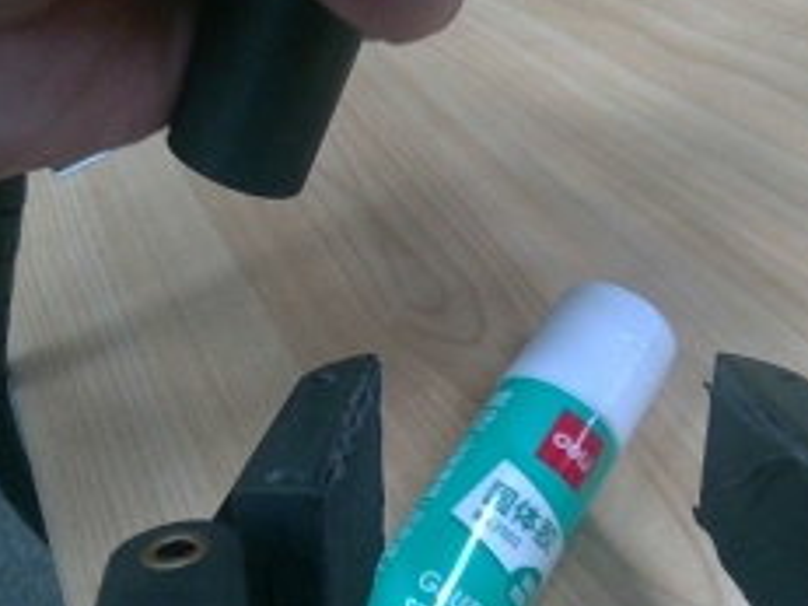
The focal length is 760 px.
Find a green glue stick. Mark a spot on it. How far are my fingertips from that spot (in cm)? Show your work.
Where the fingertips would meet: at (541, 415), depth ≈ 11.2 cm
Green glue stick: at (480, 544), depth ≈ 11.5 cm
Ahead = object depth - fingertip depth = 11.5 - 11.2 = 0.3 cm
Right of the fingertips ≈ -0.9 cm
Down from the fingertips ≈ 2.0 cm
Straight-line distance = sqrt(ahead^2 + right^2 + down^2) = sqrt(0.3^2 + (-0.9)^2 + 2.0^2) = 2.2 cm
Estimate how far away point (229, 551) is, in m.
0.067
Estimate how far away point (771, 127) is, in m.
0.203
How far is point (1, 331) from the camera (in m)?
0.180
